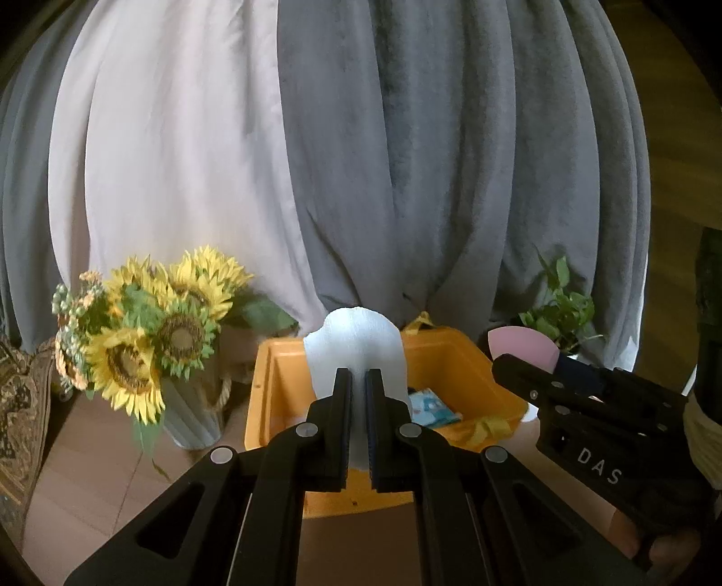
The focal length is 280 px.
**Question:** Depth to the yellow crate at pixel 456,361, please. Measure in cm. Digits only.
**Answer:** 38.3

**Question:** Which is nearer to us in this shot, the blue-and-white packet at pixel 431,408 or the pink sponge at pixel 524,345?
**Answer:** pink sponge

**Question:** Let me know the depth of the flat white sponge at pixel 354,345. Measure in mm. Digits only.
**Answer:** 135

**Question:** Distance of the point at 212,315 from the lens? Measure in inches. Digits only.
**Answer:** 10.0

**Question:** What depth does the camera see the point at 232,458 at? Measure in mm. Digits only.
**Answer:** 60

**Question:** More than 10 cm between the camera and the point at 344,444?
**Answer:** No

